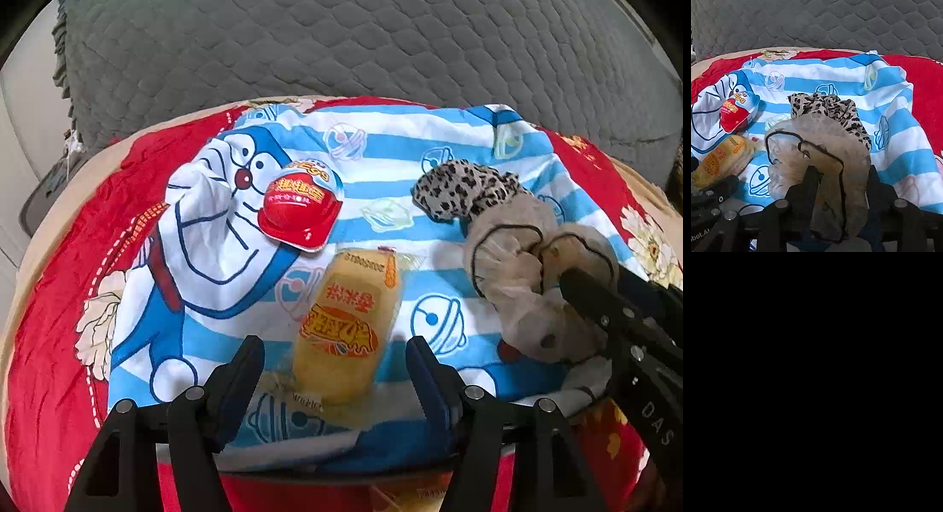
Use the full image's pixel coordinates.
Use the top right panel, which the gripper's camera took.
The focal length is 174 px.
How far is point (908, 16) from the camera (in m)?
0.37
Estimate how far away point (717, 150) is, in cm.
16.1
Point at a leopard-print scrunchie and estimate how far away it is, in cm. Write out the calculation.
Location: (829, 104)
Endpoints: (789, 95), (864, 127)
Span in pixels = √((864 − 789)² + (127 − 95)²) = 82 px
True span ≈ 8.8 cm
Distance = focal length × true span / span in pixels = 174 × 8.8 / 82 = 18.7 cm
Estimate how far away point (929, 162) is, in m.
0.12
